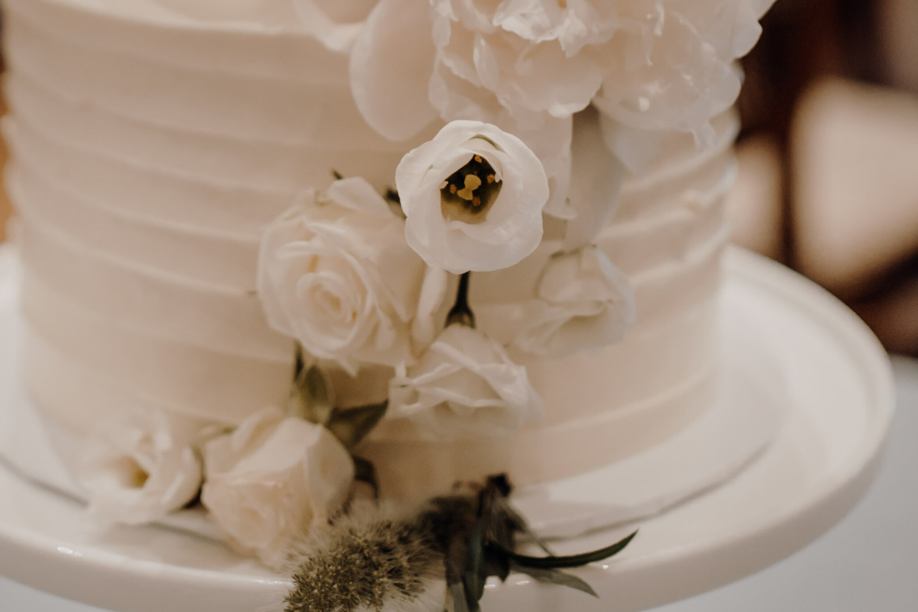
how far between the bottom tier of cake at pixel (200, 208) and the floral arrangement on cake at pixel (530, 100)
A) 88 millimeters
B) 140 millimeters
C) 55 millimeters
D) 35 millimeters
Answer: B
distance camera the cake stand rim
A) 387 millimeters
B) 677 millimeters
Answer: B
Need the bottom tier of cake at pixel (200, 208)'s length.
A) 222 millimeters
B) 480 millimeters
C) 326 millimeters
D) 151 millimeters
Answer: A
